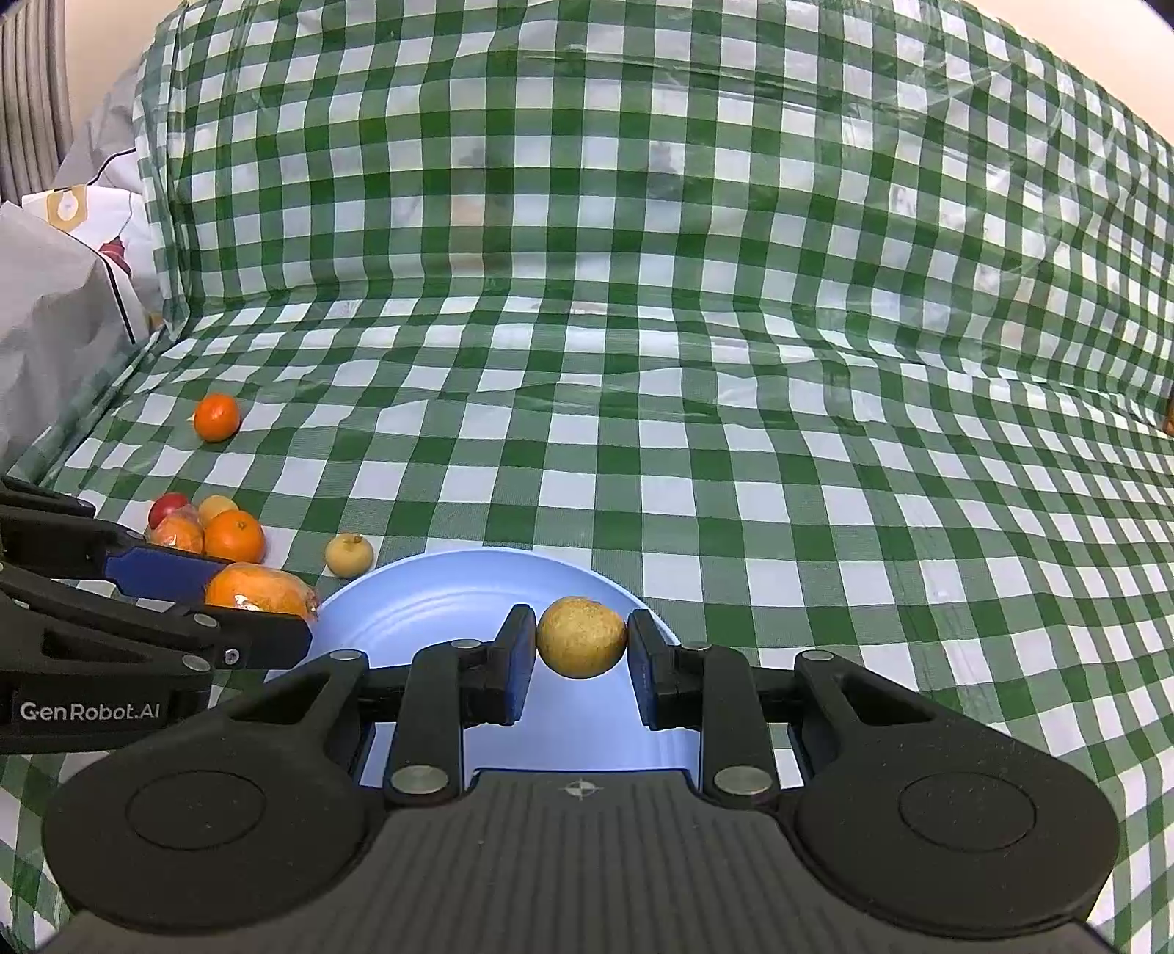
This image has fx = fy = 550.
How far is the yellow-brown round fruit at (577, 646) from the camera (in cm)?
14.3
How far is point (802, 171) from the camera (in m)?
0.429
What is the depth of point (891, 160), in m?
0.406
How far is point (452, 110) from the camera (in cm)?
40.7
